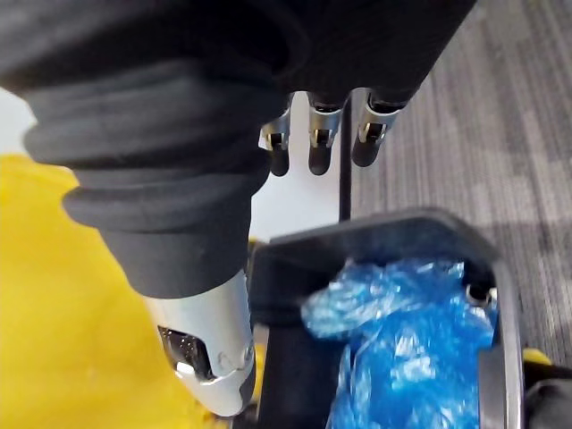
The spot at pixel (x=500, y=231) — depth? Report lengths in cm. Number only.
52.3
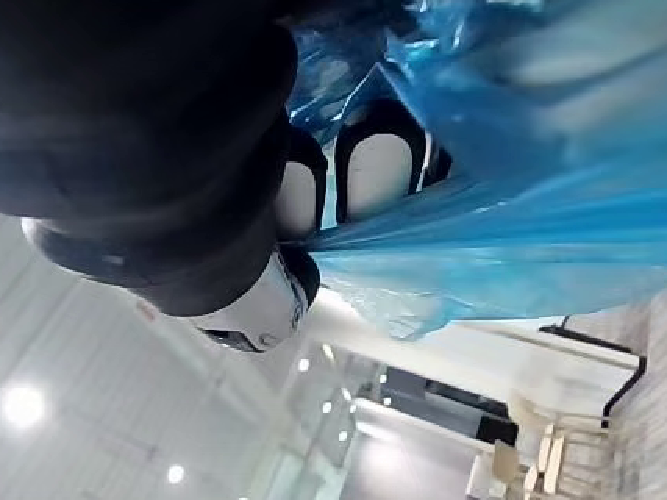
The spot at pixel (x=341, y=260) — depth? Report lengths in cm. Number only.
11.4
